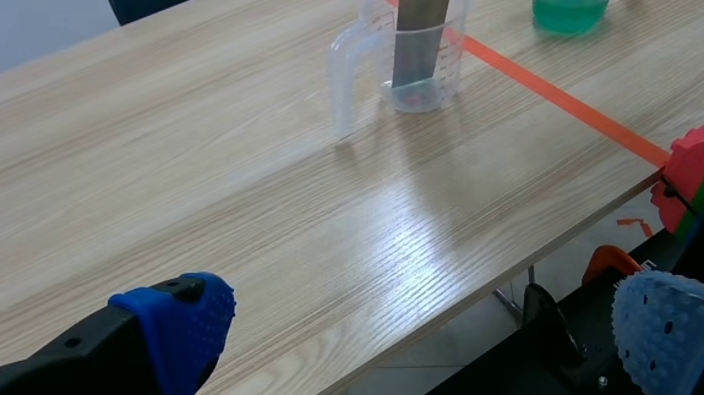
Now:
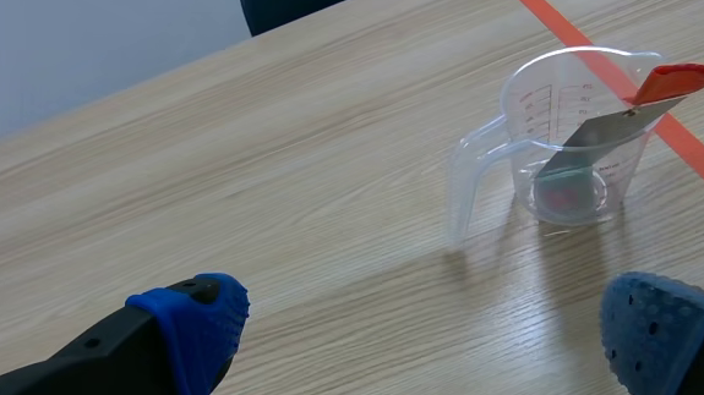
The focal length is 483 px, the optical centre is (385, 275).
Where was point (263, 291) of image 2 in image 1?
[186, 197]
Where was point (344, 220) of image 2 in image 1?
[247, 139]
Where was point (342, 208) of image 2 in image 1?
[242, 131]
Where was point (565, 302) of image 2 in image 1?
[426, 160]
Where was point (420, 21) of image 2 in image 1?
[279, 2]
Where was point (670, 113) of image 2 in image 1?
[478, 40]
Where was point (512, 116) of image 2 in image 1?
[369, 26]
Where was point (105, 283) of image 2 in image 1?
[19, 223]
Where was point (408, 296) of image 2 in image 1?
[312, 176]
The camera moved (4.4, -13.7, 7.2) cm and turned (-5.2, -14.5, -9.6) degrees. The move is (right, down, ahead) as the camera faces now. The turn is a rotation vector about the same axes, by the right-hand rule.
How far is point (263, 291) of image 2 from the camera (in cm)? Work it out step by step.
In image 1: (186, 197)
Lens distortion: small
Without the rotation = (186, 197) rotated by (5.2, 14.5, 9.6) degrees = (333, 137)
Disparity in y = 137 - 291 = -154 px
Pixels from centre = 137 - 275 = -138 px
Depth = (focal length * move down - pixels from centre * move ahead) / disparity = (483 * (-13.7) - (-138) * 7.2) / (-154) = (-6617.1 - (-993.6)) / (-154) = -5623.5 / (-154) = 36.5 cm
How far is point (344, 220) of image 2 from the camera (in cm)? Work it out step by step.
In image 1: (247, 139)
Lens distortion: small
Without the rotation = (247, 139) rotated by (5.2, 14.5, 9.6) degrees = (398, 85)
Disparity in y = 85 - 220 = -135 px
Pixels from centre = 85 - 275 = -190 px
Depth = (focal length * move down - pixels from centre * move ahead) / disparity = (483 * (-13.7) - (-190) * 7.2) / (-135) = (-6617.1 - (-1368)) / (-135) = -5249.1 / (-135) = 38.9 cm
